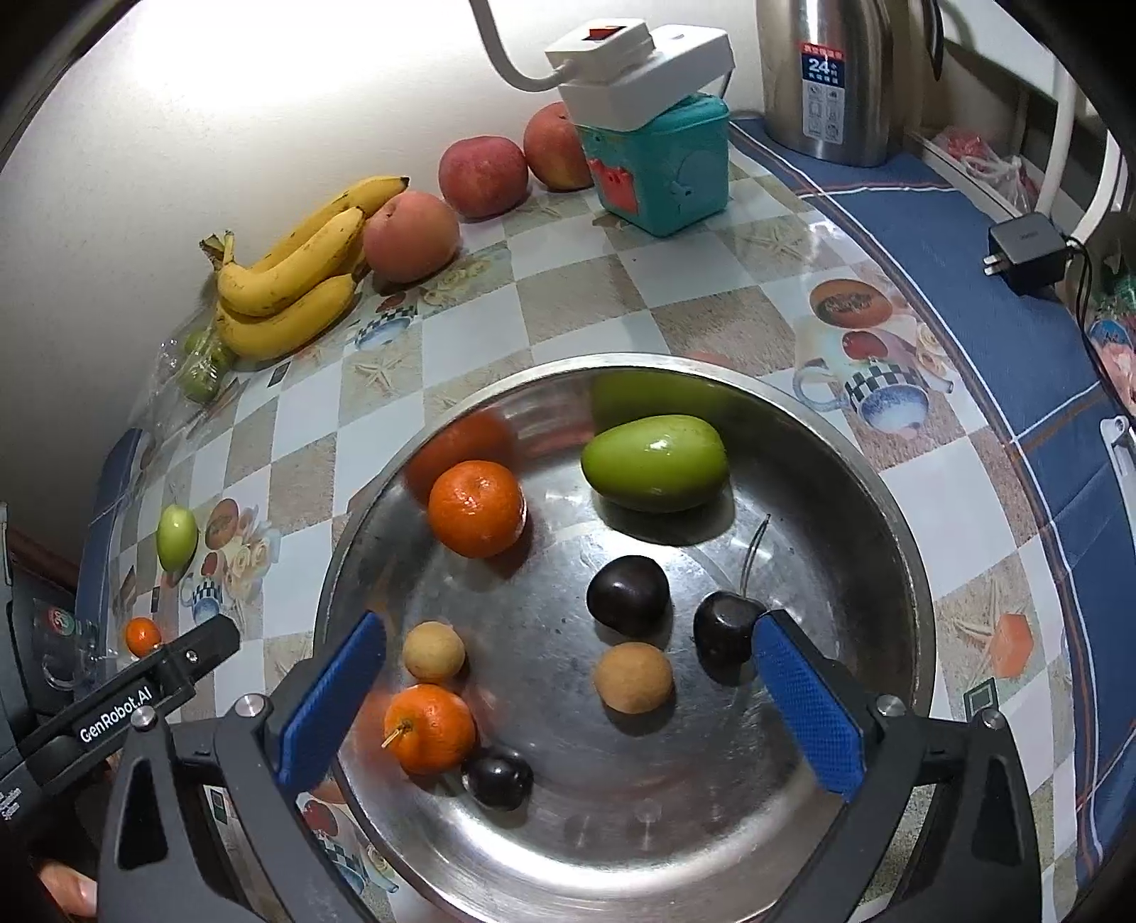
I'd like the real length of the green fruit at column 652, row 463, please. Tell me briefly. I make the green fruit at column 652, row 463 about 53 mm.
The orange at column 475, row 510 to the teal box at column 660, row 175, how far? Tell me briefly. My estimate is 213 mm.
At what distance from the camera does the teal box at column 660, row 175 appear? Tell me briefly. 200 mm or so.
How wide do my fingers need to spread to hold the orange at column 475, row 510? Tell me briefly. Close to 40 mm.
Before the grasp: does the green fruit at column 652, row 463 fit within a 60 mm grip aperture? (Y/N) Y.
